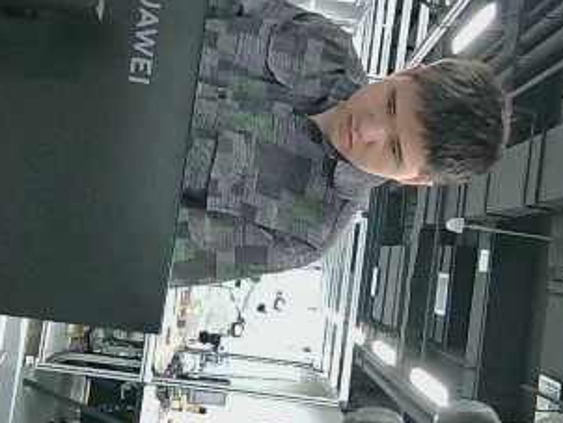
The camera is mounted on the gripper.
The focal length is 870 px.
Check whether the black monitor at [15, 56] lies at a greater depth than the point at [388, 107]. -> No
Check whether the point at [205, 200] lies at a greater depth than the point at [101, 125]. -> Yes
What depth does the camera see the point at [96, 82] at? Tell me briefly. -> Estimated at 30.2 inches.
Tell me the distance from the camera to the point at [176, 177]. Tell me briefly. -> Its depth is about 30.1 inches.
Let me check the distance from the black monitor at [15, 56] to the point at [101, 125]. Tell me briefly. -> Straight line: 3.9 inches.
What's the range from the camera to the point at [174, 144]? Tell me briefly. -> Its depth is about 30.1 inches.
what is distance of the point at [15, 13] to the camera
Tell me briefly. -> The camera is 30.3 inches from the point at [15, 13].
Tell me how far it is between the point at [96, 82] and the point at [176, 177]. Tell me briefly. -> Estimated: 4.3 inches.
